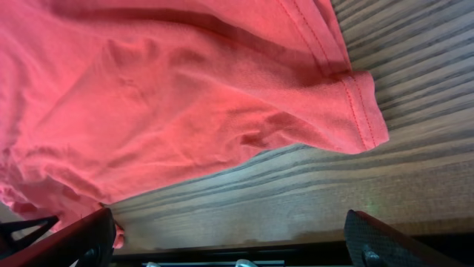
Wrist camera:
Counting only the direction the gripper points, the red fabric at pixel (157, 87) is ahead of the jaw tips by 12.3 centimeters.
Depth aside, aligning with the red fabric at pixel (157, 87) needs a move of 6.4 centimeters to the left and 2.3 centimeters up.
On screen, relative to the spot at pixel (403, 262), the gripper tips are higher.
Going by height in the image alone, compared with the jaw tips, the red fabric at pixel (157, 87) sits higher.
